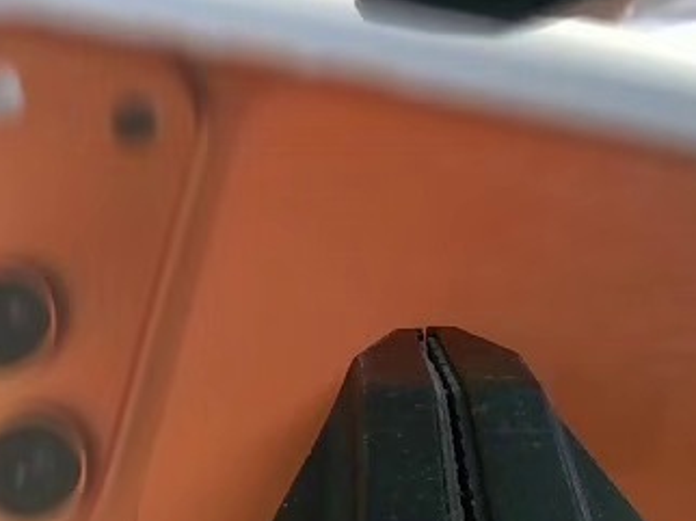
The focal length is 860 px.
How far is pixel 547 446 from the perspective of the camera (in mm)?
68

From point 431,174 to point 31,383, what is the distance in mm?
57

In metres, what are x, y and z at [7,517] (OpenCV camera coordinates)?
(-0.042, 0.032, 0.104)

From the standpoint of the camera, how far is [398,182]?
0.110m

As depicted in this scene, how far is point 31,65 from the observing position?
0.117 metres

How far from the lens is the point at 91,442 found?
10.6 centimetres

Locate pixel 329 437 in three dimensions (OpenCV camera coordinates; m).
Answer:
(-0.001, 0.015, 0.071)

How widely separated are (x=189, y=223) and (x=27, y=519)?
0.042m

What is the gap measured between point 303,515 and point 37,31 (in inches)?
3.27

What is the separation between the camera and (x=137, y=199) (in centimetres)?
11.3

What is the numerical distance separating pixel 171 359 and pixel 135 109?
3.4cm

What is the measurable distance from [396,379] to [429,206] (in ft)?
0.123

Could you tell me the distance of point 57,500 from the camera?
4.10 inches

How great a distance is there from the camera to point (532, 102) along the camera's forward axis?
110 mm

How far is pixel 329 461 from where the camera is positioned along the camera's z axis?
68 millimetres

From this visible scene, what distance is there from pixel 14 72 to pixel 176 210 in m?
0.031

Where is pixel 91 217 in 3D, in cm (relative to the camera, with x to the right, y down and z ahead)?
(-3.4, -0.6, 11.2)

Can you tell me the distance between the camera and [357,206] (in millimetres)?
110
